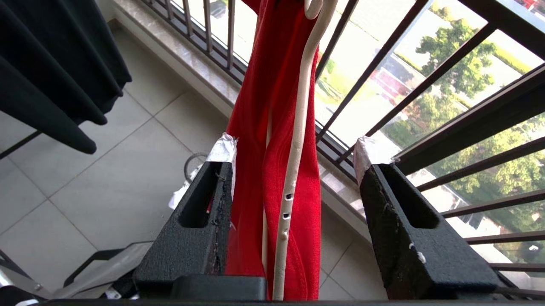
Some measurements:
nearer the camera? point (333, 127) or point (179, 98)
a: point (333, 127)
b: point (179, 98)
a
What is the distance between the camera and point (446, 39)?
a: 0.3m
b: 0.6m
b
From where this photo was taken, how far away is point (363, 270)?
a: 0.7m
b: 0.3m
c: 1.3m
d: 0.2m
c
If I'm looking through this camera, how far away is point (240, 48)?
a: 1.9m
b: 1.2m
b
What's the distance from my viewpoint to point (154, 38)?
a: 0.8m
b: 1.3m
b
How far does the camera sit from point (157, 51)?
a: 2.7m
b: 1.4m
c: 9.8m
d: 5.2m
b
